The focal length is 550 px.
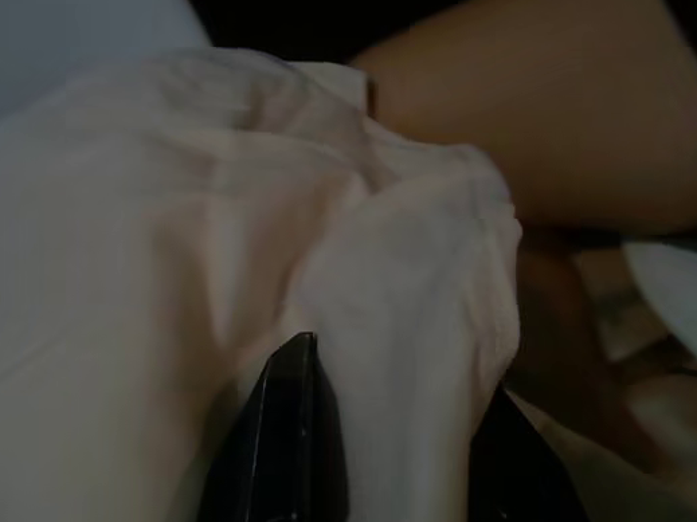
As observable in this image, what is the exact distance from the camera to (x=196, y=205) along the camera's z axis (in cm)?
13.5

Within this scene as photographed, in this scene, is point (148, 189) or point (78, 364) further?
point (148, 189)

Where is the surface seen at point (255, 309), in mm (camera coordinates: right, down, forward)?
(-20, 10, 116)

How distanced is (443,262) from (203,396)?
4.9 centimetres

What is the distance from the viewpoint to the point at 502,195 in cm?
12.2

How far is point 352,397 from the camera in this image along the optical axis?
3.36 inches

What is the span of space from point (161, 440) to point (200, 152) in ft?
0.299

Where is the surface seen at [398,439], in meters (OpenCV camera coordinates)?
(0.007, 0.025, 0.076)

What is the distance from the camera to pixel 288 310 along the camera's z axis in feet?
0.383

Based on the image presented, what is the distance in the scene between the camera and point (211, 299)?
11.4 cm

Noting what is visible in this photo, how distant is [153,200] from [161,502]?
0.079 metres

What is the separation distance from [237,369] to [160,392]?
0.052ft

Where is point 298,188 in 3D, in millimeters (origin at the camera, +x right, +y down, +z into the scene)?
(-13, -19, 142)

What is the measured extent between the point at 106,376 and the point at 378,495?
0.054 metres

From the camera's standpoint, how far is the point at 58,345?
0.333ft

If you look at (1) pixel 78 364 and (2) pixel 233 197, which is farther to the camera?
(2) pixel 233 197

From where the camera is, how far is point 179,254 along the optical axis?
122 mm

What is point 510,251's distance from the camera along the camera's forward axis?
103mm

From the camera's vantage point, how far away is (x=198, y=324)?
0.356 ft

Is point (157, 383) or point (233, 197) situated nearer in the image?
point (157, 383)

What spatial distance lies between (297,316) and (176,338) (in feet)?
0.082
